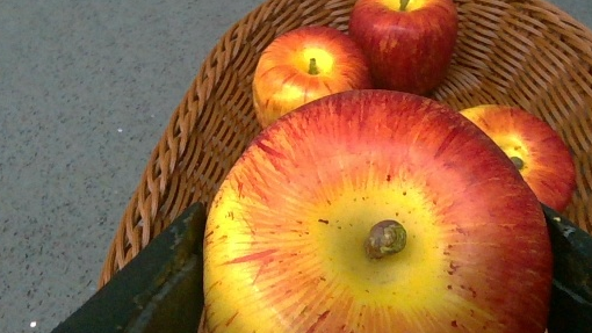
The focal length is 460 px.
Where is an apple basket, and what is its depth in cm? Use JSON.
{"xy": [525, 55], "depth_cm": 29.9}
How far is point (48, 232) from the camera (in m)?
0.277
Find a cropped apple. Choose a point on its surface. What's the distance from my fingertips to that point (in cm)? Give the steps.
Where the fingertips would meet: at (358, 208), depth: about 10.2 cm
Cropped apple: at (539, 151), depth: about 21.2 cm
Ahead = object depth - fingertip depth = 21.2 - 10.2 = 11.0 cm
Right of the fingertips: about 9.3 cm
Down from the fingertips: about -0.3 cm
Straight-line distance = sqrt(ahead^2 + right^2 + down^2) = sqrt(11.0^2 + 9.3^2 + (-0.3)^2) = 14.4 cm
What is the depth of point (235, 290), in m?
0.078
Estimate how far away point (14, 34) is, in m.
0.412
